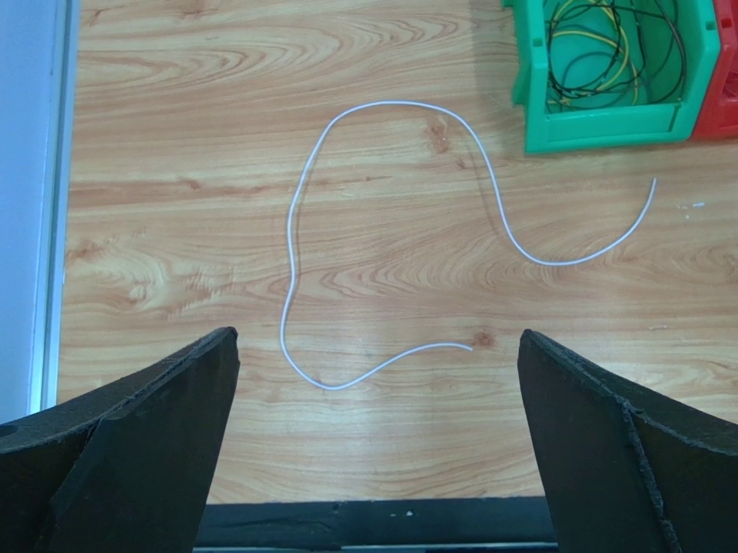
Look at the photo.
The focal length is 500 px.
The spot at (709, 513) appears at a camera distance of 6.2 cm.
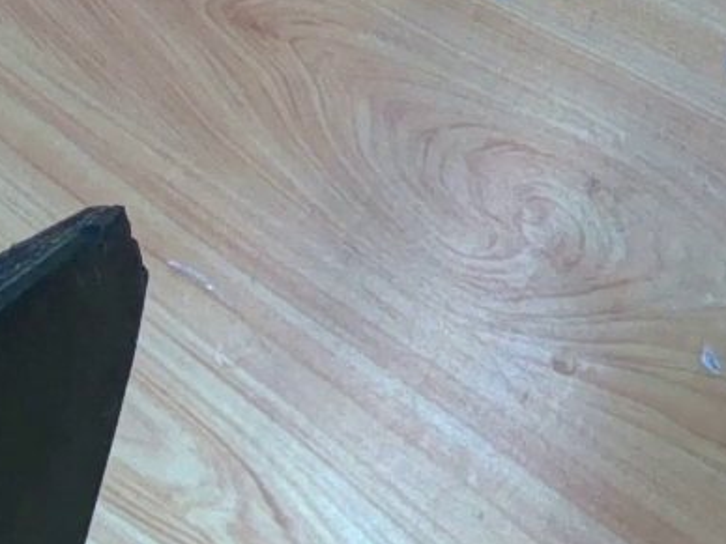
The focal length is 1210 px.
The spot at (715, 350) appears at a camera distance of 21.9 cm.
